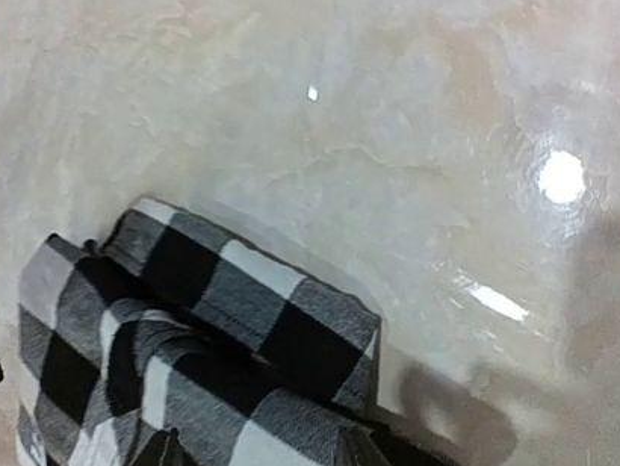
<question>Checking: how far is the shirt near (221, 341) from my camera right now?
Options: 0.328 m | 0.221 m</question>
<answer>0.221 m</answer>
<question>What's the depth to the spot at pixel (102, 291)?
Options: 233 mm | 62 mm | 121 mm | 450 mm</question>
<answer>233 mm</answer>
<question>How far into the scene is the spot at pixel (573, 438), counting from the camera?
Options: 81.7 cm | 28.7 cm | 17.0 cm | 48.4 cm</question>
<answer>17.0 cm</answer>
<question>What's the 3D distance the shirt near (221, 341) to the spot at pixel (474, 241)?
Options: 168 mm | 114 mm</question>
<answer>114 mm</answer>
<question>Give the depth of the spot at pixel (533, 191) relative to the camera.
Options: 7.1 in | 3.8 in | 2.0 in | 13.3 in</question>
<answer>7.1 in</answer>
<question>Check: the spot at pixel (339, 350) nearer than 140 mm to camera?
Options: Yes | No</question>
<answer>No</answer>
